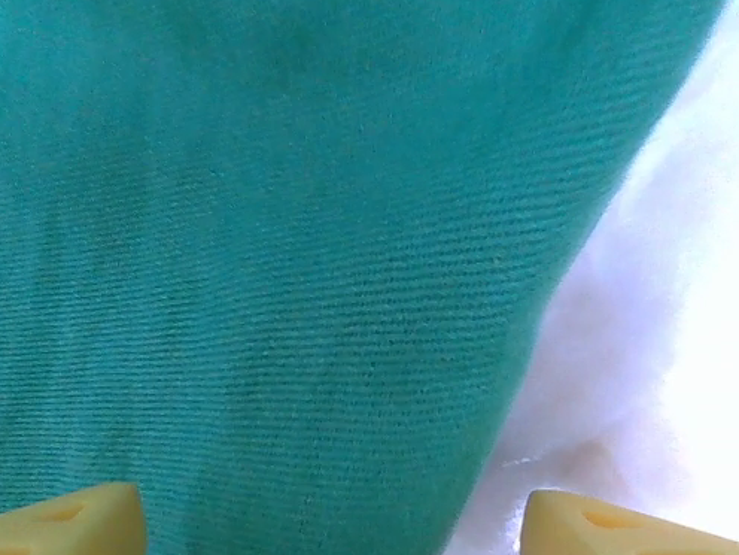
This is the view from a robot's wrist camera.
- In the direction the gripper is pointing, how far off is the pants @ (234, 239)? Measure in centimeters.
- approximately 3.6 centimeters
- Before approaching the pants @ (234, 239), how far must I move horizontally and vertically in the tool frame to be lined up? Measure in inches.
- left by 0.8 inches, up by 1.3 inches
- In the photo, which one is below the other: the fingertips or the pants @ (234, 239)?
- the fingertips
